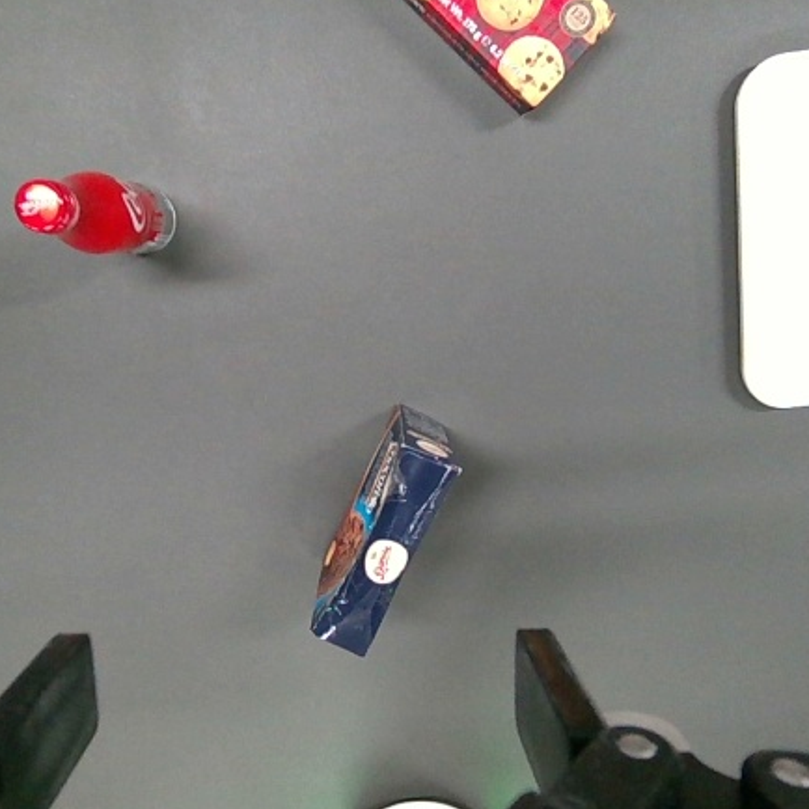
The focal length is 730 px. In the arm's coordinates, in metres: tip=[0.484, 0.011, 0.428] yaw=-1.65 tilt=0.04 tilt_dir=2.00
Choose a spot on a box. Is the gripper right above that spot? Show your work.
Box: at (509, 32)
Where the gripper would land: (350, 372)
Offset right in the picture ≈ 0.109 m
Offset up in the picture ≈ 0.230 m
Picture right, in the arm's axes = (cos(yaw), sin(yaw)) = (cos(-1.65), sin(-1.65)) = (-0.079, -0.997)
Picture up, in the arm's axes = (-sin(yaw), cos(yaw)) = (0.997, -0.079)
Move = offset right × picture right + offset up × picture up = 0.109 × (-0.079, -0.997) + 0.230 × (0.997, -0.079) = (0.221, -0.127) m
Goal = tip + move = (0.484, 0.011) + (0.221, -0.127) = (0.705, -0.116) m
Distance to move = √(0.221² + (-0.127)²) = 0.255 m
Lined up (within 0.02 m)? 0.255 ≥ 0.02, so no
